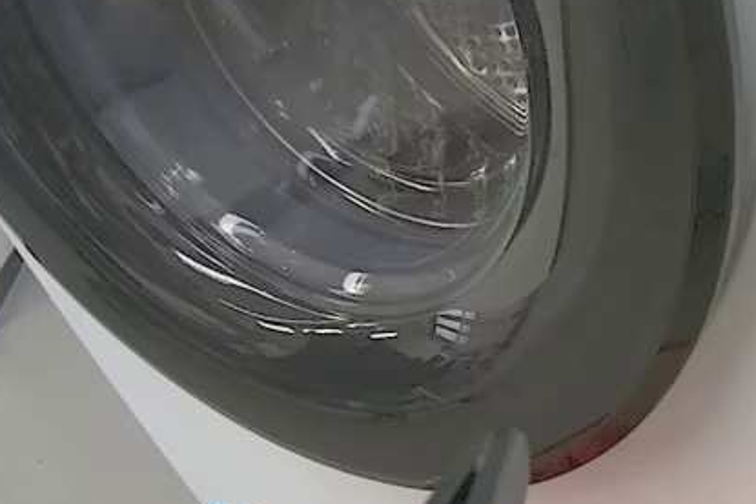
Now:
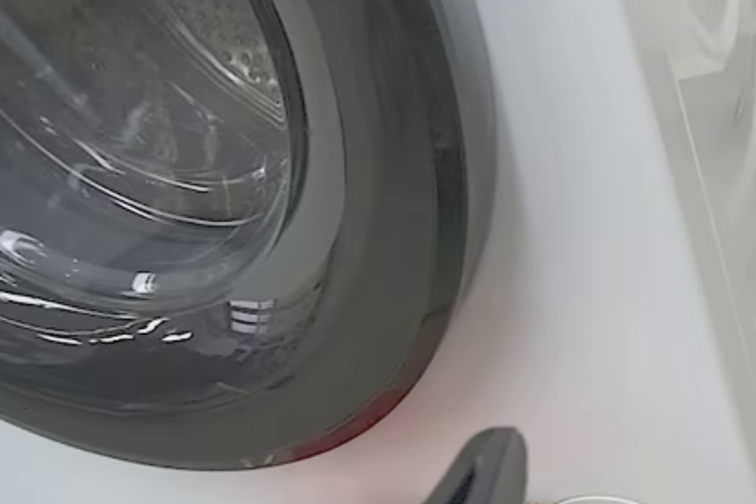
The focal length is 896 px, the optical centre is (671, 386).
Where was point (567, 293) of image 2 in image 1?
out of view
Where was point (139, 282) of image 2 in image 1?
[351, 281]
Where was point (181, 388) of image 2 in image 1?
[377, 397]
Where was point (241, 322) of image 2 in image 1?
[446, 329]
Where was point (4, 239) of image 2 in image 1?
[225, 222]
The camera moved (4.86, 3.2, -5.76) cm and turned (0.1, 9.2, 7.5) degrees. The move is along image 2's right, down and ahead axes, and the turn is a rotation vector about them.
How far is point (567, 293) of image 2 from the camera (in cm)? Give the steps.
Match in image 1: out of view, so can't triangulate
Estimated depth ≈ 48.4 cm
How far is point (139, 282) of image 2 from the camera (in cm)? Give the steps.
Match in image 1: (351, 281)
Lens distortion: small
Without the rotation = (351, 281) rotated by (-0.1, -9.2, -7.5) degrees = (166, 330)
Parallax in y = 330 - 282 = 48 px
Pixels from centre = 330 - 386 = -56 px
Depth = (focal length · move down - pixels from centre · move ahead) / parallax = (896 · 3.2 - (-56) · (-5.76)) / 48 = (2867.2 - 322.56) / 48 = 2544.64 / 48 = 53.0 cm
